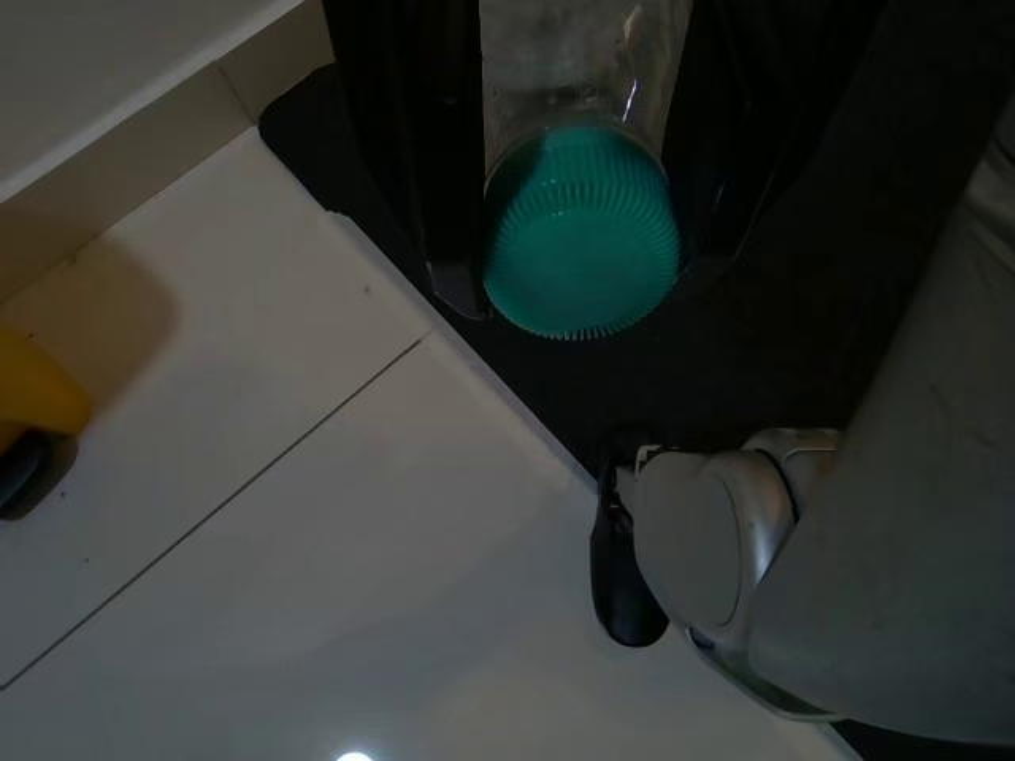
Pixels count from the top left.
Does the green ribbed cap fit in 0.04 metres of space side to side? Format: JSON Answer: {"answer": true}
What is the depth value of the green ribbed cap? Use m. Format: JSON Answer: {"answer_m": 0.08}
